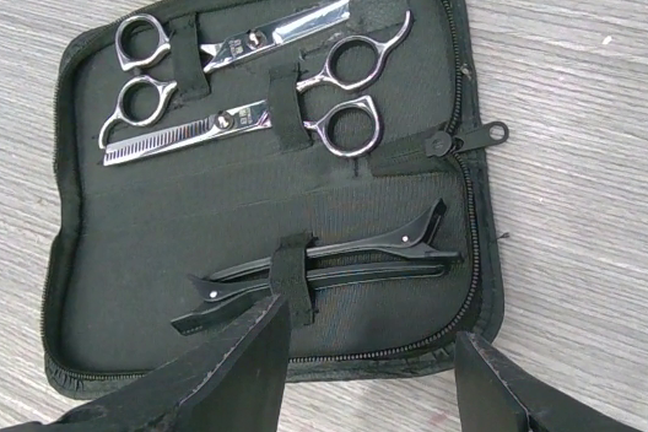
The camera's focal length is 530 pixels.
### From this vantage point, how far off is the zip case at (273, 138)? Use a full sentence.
The zip case at (273, 138) appears at a camera distance of 250 millimeters.

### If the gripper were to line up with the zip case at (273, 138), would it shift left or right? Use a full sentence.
In the photo, the zip case at (273, 138) is found to the left of the gripper.

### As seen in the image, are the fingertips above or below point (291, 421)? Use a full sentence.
The fingertips appear above point (291, 421) in the image.

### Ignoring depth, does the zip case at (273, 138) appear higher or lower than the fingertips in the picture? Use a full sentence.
The zip case at (273, 138) is higher in the picture.

